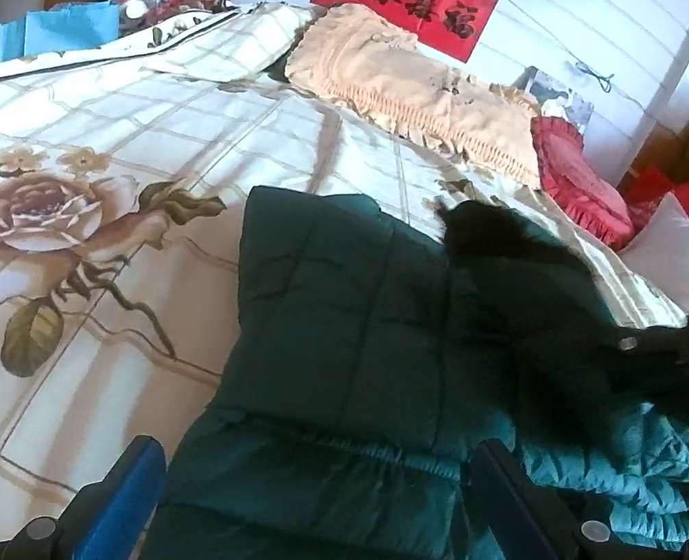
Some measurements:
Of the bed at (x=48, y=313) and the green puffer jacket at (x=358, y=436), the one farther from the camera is the bed.
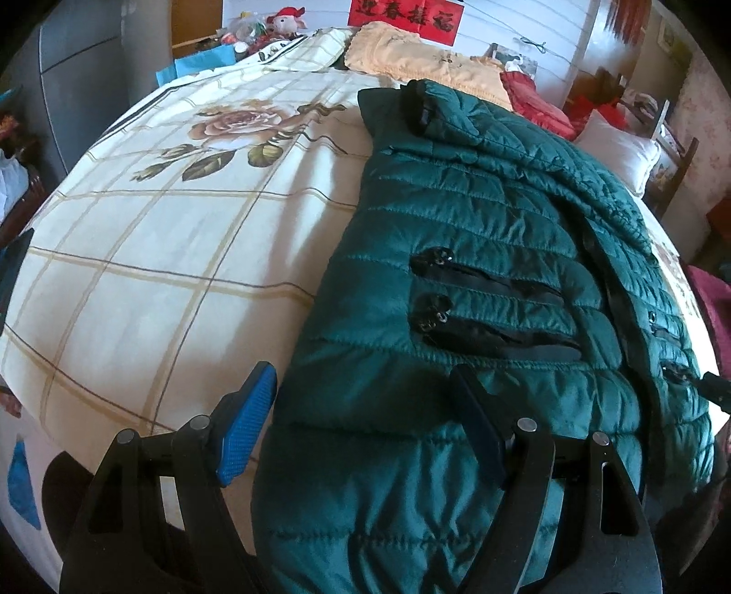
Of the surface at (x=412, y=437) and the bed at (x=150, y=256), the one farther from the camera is the bed at (x=150, y=256).
